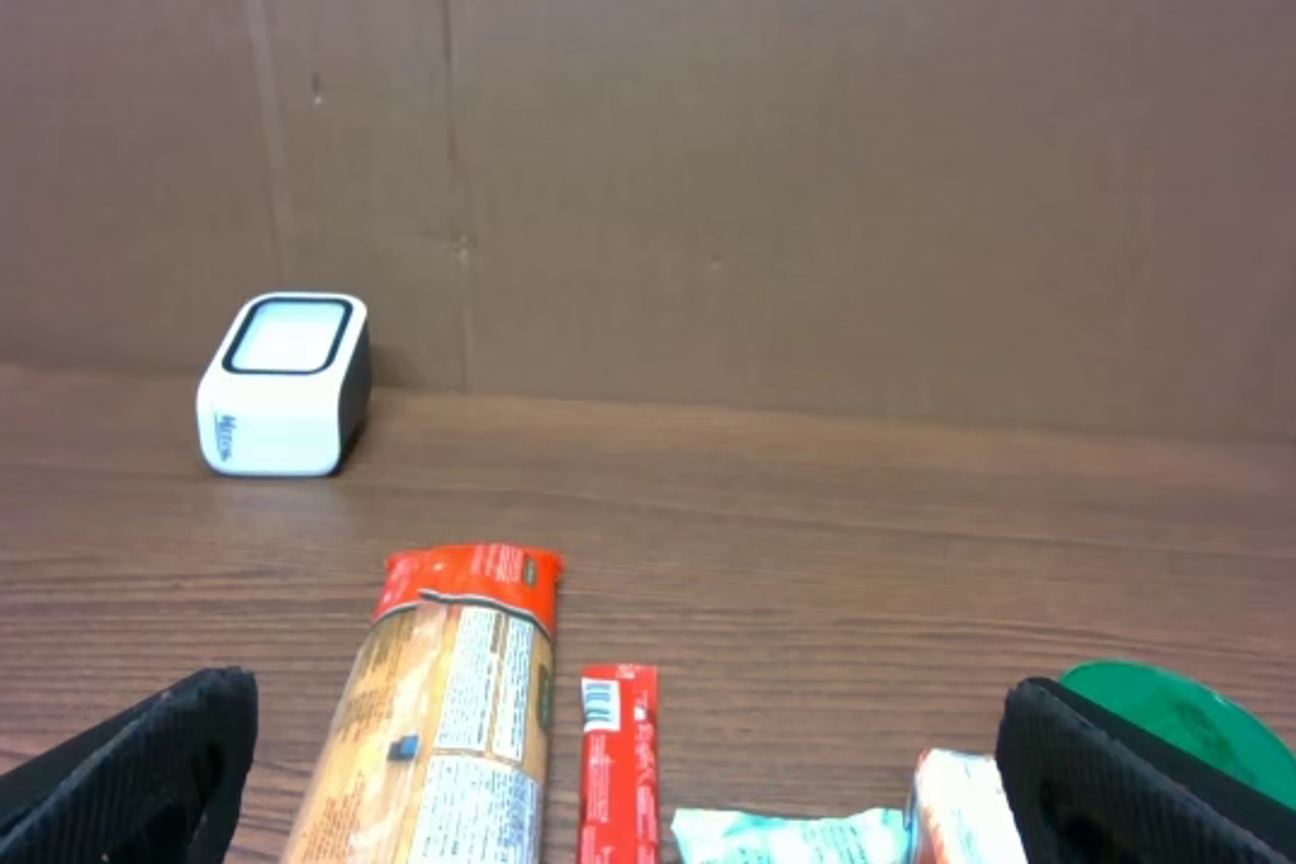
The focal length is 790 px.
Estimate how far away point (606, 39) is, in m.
0.531
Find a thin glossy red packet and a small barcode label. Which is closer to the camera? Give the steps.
Thin glossy red packet: at (621, 816), depth ≈ 27.6 cm
Small barcode label: at (599, 691), depth ≈ 33.8 cm
Compare the depths: 27.6 < 33.8
Answer: thin glossy red packet
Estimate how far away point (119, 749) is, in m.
0.072
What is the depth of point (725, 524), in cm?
47.4
